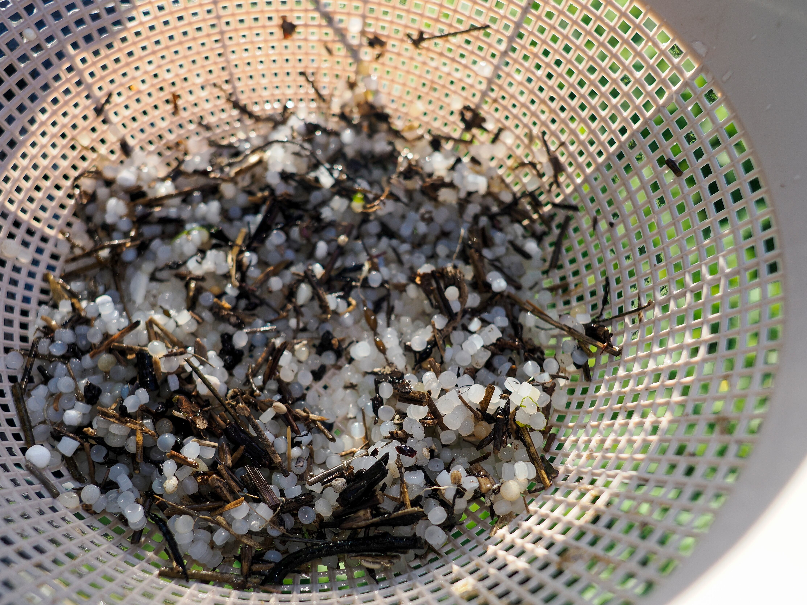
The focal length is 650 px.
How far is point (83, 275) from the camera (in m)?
0.154
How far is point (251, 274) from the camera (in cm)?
15.0
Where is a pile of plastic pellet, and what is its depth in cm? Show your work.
Position in the image: (301, 346)
Opposite edges: (15, 387), (582, 310)
Span in the image = sqrt((582 - 15)**2 + (387 - 310)**2) = 572 px
Physical span ~ 12.5 cm
Depth = focal length * physical span / span in the image = 650 * 12.5 / 572 = 14.2 cm
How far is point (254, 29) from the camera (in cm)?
15.9
